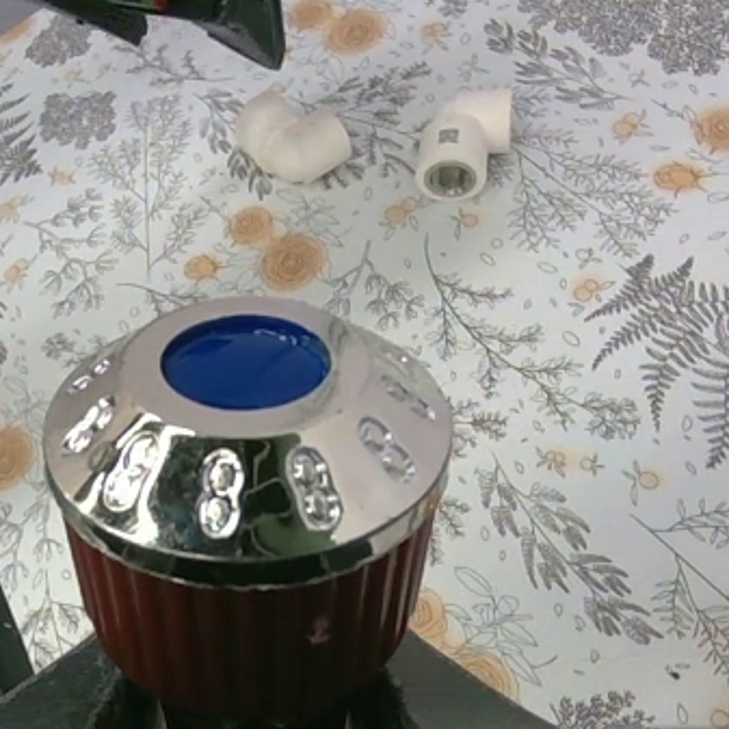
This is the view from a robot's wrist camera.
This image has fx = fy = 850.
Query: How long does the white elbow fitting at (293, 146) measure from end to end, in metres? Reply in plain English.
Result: around 0.071 m
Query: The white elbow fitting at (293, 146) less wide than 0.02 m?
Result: No.
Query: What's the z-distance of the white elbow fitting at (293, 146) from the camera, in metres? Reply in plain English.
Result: Depth: 0.483 m.
